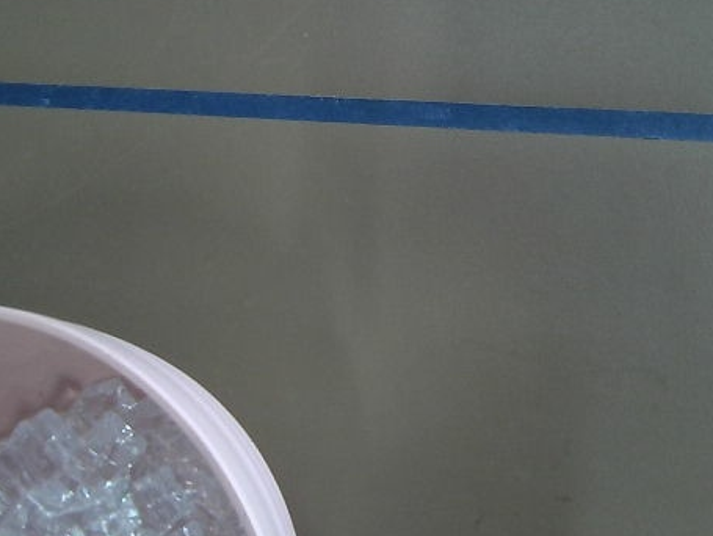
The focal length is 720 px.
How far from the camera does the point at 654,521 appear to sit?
26.0 cm

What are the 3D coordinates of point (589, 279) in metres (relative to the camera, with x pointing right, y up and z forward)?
(0.087, -0.004, 0.265)

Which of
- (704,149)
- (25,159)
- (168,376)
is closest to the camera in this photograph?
(168,376)

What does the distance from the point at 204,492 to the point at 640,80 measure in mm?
215

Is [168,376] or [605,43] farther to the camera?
[605,43]

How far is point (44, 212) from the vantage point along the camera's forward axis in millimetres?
313

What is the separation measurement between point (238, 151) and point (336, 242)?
55 mm

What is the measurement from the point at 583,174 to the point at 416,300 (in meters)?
0.079

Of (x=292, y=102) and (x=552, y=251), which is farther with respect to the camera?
(x=292, y=102)

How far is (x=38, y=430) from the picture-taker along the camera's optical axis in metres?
0.266

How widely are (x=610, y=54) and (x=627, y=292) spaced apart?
0.090 m

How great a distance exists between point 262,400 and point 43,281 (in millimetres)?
107

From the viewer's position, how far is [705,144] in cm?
25.6

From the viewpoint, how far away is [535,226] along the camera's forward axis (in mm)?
269

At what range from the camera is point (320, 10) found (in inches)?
11.35

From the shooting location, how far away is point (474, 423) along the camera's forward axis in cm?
27.4

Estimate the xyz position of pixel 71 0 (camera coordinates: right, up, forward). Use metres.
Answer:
(-0.122, 0.115, 0.312)

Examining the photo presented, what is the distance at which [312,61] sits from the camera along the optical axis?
0.289 m

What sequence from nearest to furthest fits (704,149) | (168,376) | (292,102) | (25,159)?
(168,376) < (704,149) < (292,102) < (25,159)

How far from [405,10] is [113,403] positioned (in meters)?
0.186

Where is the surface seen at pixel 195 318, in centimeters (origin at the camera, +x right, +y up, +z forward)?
(-6.5, -2.0, 29.8)

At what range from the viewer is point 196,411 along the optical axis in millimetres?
210

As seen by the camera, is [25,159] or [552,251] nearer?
[552,251]
